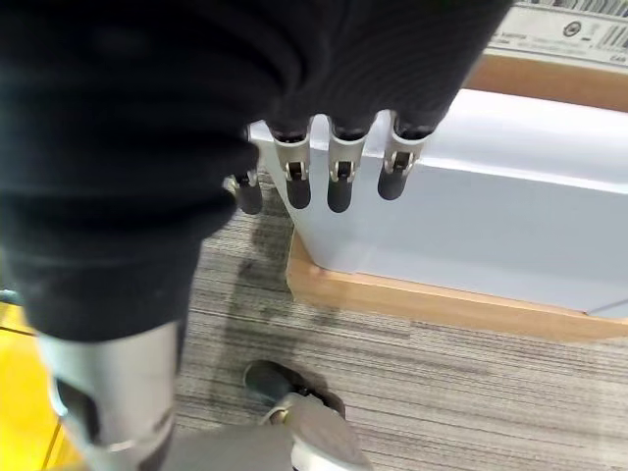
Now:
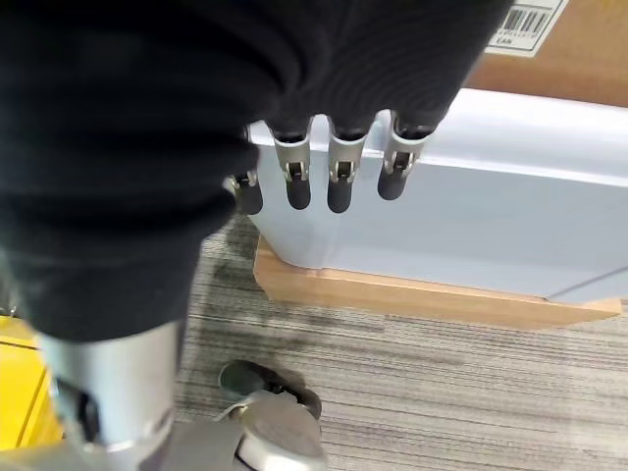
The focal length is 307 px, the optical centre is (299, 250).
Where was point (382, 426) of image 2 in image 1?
[405, 434]
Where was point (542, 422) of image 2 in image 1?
[569, 436]
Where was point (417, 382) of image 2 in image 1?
[442, 390]
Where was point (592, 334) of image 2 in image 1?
[623, 348]
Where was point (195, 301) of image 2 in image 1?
[221, 299]
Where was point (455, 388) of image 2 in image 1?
[482, 398]
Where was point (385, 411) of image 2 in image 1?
[409, 419]
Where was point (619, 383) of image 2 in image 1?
out of view
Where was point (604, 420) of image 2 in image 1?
out of view
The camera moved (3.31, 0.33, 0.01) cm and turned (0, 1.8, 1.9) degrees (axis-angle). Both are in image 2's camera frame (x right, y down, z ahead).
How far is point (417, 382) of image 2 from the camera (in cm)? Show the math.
In image 1: (442, 390)
Lens distortion: small
Without the rotation = (442, 390) rotated by (0, -1.8, -1.9) degrees = (435, 383)
Parallax in x = 435 - 417 = 18 px
Pixels from centre = 435 - 299 = 136 px
Depth = (focal length * move right - pixels from centre * move ahead) / parallax = (307 * 3.31 - 136 * 0.01) / 18 = (1016.17 - 1.36) / 18 = 1014.81 / 18 = 56.4 cm
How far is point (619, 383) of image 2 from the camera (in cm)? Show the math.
In image 1: out of view, so can't triangulate
Depth by eye ~ 55.9 cm
